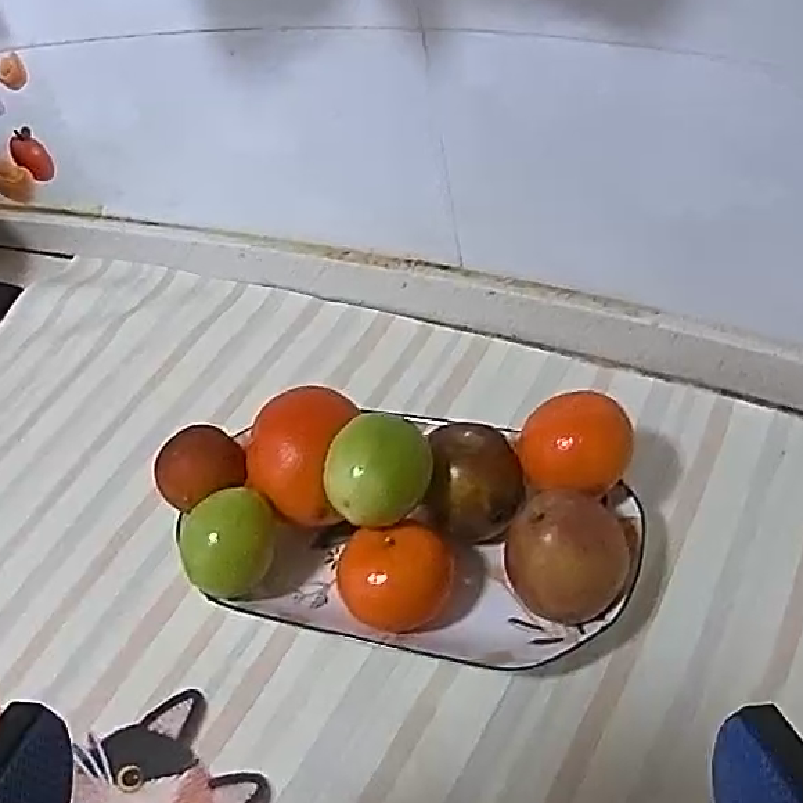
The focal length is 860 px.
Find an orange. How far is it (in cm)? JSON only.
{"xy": [575, 445], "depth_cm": 45.4}
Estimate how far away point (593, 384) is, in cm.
58.2
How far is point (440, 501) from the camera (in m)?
0.472
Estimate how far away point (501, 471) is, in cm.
47.2
